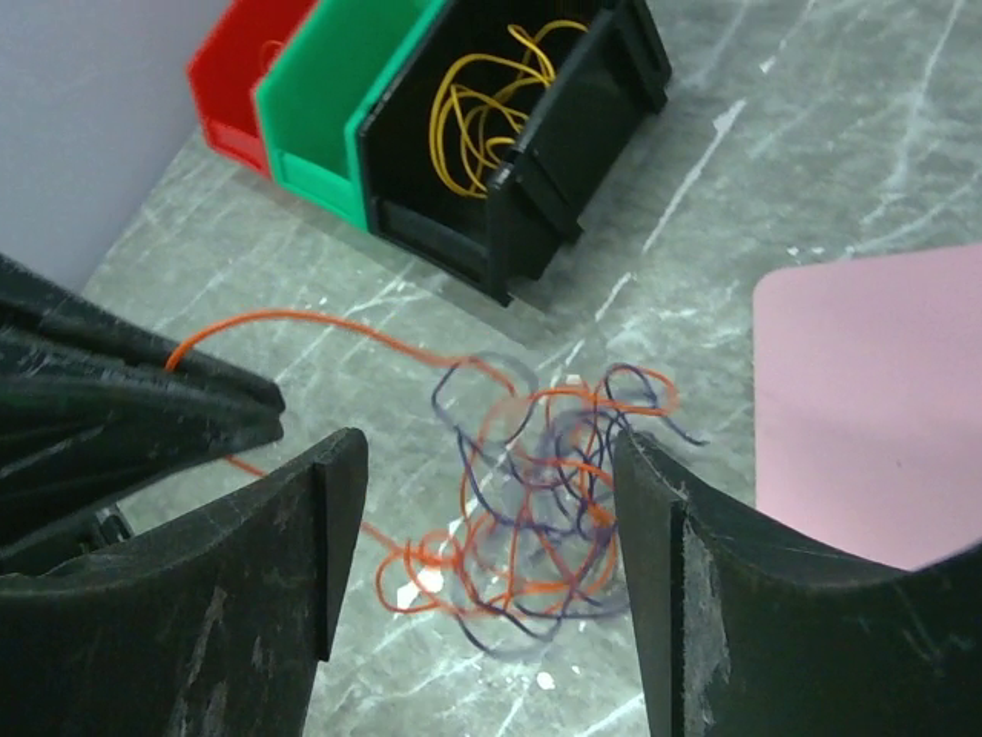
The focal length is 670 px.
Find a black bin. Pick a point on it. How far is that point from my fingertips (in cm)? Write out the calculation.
Where the fingertips would meet: at (488, 449), depth ≈ 14.9 cm
Black bin: at (490, 238), depth ≈ 32.8 cm
Ahead = object depth − fingertip depth = 32.8 − 14.9 = 17.9 cm
Right of the fingertips ≈ -0.6 cm
Down from the fingertips ≈ -8.1 cm
Total distance = √(ahead² + right² + down²) = √(17.9² + (-0.6)² + (-8.1)²) = 19.7 cm
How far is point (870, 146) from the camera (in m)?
0.31
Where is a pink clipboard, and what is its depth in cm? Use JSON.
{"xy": [955, 360], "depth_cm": 26.2}
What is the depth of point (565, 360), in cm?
35.0
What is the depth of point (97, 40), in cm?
57.7
